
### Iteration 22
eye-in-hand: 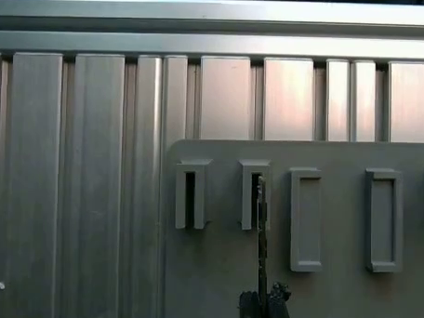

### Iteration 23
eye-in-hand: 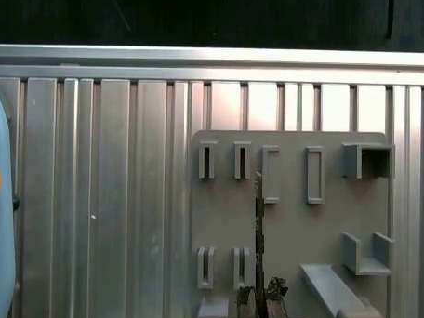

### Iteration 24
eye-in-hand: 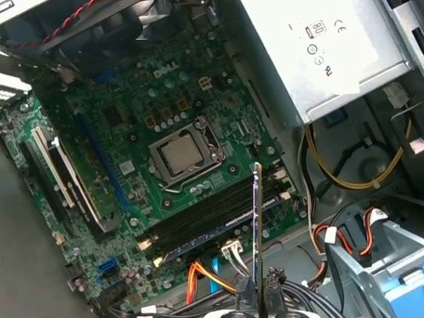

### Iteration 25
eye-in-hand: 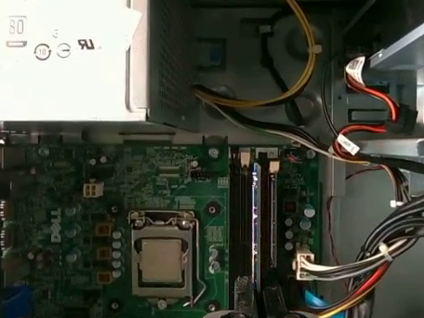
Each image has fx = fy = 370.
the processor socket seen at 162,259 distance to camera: 28.0 centimetres
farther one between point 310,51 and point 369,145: point 310,51
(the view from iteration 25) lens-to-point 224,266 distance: 28.1 centimetres
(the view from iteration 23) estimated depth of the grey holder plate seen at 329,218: 38.3 centimetres
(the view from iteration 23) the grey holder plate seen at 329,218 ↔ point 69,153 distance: 28.4 centimetres
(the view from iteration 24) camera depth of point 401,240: 28.6 centimetres
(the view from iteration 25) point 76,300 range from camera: 29.2 centimetres
